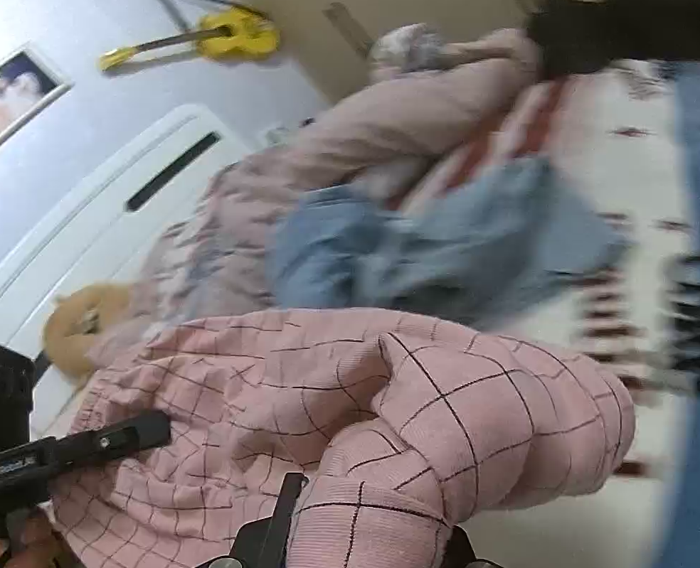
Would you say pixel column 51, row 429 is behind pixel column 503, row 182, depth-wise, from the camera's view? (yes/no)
yes
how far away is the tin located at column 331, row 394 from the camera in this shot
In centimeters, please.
not found
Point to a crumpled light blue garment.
column 427, row 247
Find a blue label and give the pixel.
not in this picture
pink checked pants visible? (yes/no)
yes
